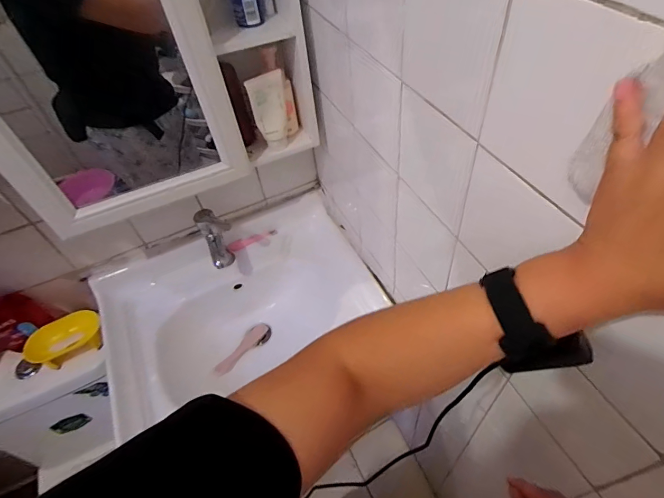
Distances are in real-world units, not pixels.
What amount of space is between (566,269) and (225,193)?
0.89 metres

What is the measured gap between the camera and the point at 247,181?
104.0 centimetres

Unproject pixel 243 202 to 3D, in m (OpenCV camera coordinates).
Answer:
(-0.233, -0.125, 1.069)

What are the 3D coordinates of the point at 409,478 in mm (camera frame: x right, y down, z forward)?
(275, 799, 1354)

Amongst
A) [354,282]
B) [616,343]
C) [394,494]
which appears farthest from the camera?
[394,494]

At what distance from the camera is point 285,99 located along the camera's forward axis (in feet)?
2.66

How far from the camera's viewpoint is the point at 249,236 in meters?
1.10

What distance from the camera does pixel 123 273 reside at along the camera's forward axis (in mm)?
1050

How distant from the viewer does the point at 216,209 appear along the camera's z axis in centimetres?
103.7

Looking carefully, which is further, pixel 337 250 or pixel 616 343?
pixel 337 250

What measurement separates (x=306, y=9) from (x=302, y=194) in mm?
510

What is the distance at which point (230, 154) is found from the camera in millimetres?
791

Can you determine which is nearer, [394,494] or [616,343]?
[616,343]

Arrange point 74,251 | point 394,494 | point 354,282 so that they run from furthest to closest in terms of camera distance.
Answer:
1. point 394,494
2. point 354,282
3. point 74,251

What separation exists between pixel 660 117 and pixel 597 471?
0.43 metres

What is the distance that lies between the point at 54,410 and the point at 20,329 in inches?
8.39

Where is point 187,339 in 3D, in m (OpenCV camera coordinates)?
(-0.374, 0.236, 1.062)

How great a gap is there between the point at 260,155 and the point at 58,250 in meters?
0.52

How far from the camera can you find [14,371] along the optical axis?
1032 mm

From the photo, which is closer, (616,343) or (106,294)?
(616,343)

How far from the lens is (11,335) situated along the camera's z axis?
98.3 cm

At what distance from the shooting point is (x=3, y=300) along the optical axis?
967 mm

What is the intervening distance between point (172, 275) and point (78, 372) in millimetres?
313
